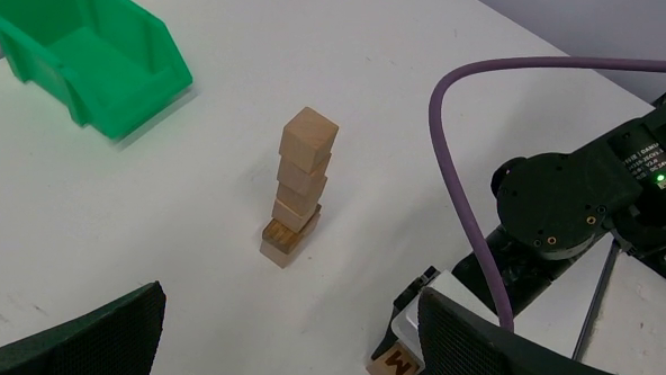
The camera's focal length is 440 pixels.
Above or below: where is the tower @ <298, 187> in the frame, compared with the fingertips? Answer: above
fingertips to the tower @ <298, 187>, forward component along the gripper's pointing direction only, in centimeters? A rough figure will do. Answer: 18 centimeters
